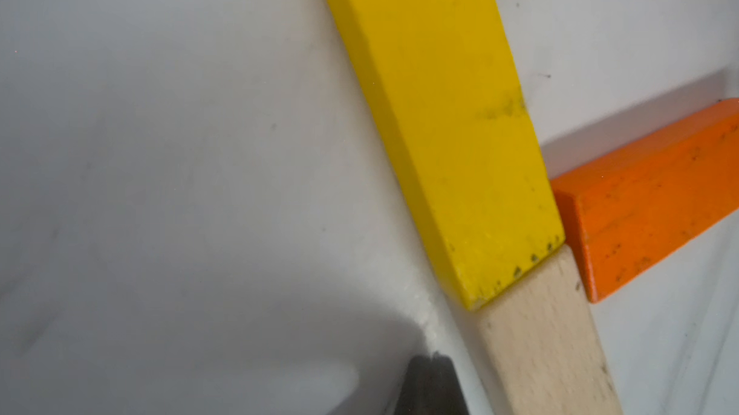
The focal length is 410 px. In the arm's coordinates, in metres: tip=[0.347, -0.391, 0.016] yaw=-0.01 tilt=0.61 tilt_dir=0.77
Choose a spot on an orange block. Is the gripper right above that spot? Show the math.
Orange block: pixel (655, 193)
Going straight down, the gripper lands at: (426, 376)
Error right in the image ≈ 0.062 m
Error up in the image ≈ 0.040 m
Image right, in the arm's axes = (cos(yaw), sin(yaw)) = (cos(-0.01), sin(-0.01)) = (1.000, -0.010)
Image up, in the arm's axes = (-sin(yaw), cos(yaw)) = (0.010, 1.000)
Move = error right · image right + error up · image up = 0.062 · (1.000, -0.010) + 0.040 · (0.010, 1.000) = (0.062, 0.039) m
Target = tip + move = (0.347, -0.391) + (0.062, 0.039) = (0.409, -0.352) m
Length of the move = √(0.062² + 0.039²) = 0.073 m
Lined up (within 0.02 m)? 0.073 ≥ 0.02, so no
